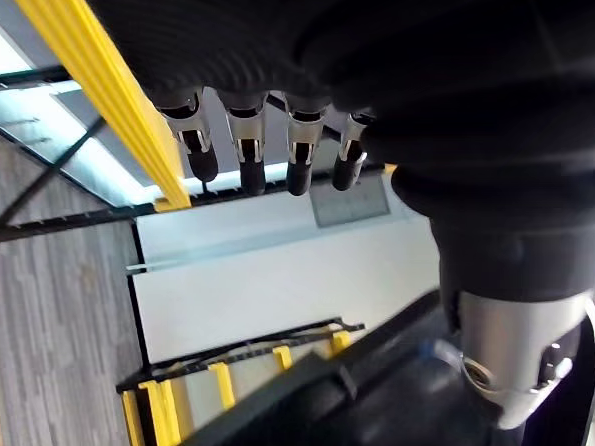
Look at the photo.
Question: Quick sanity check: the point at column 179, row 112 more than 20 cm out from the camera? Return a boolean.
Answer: False

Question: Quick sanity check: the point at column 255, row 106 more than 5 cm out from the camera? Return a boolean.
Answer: True

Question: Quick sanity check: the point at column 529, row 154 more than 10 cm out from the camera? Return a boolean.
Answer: False

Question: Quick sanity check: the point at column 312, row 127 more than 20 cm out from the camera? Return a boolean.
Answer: False

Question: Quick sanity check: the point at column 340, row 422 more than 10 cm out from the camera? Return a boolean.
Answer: True

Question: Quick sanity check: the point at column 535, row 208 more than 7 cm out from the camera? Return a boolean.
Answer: False

